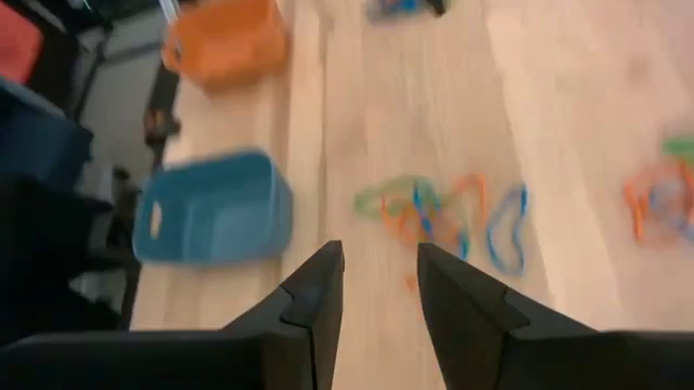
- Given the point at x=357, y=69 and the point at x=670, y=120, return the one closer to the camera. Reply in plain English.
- Depth-wise, of the point at x=357, y=69 and the point at x=670, y=120, the nearer is the point at x=670, y=120.
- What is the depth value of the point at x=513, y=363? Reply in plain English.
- The estimated depth of the point at x=513, y=363 from the camera is 5.5 cm.
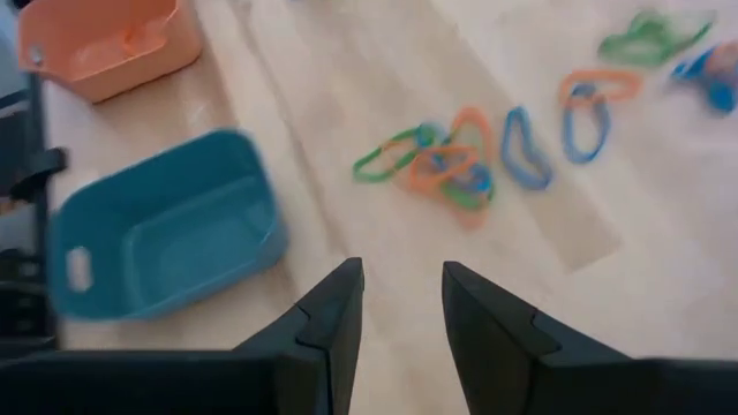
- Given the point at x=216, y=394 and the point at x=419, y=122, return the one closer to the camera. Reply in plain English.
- Depth-wise, of the point at x=216, y=394 and the point at x=419, y=122, the nearer is the point at x=216, y=394.
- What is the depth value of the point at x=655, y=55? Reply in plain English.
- The estimated depth of the point at x=655, y=55 from the camera is 33.5 cm.
